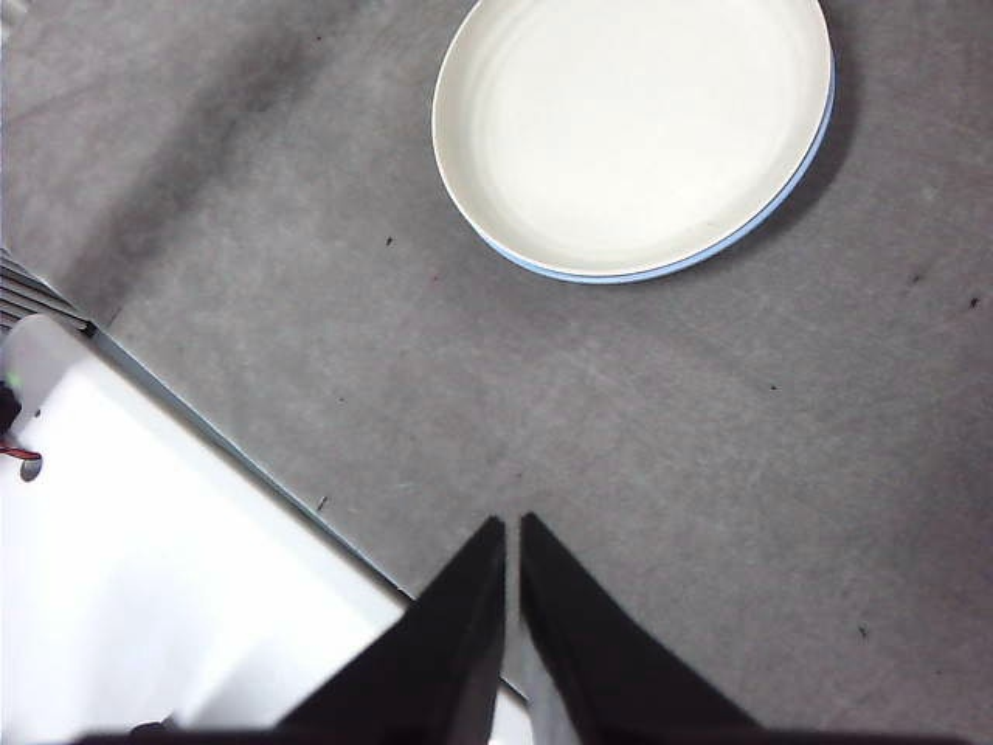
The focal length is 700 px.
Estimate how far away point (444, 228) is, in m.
0.410
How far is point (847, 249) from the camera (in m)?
0.327
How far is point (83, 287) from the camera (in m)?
0.498
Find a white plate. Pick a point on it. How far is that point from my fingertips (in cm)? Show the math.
Where the fingertips would meet: at (514, 538), depth: about 12.3 cm
White plate: at (618, 138), depth: about 37.9 cm
Forward = object depth - fingertip depth = 37.9 - 12.3 = 25.6 cm
Right of the fingertips: about 5.8 cm
Down from the fingertips: about -15.5 cm
Distance = sqrt(forward^2 + right^2 + down^2) = sqrt(25.6^2 + 5.8^2 + (-15.5)^2) = 30.5 cm
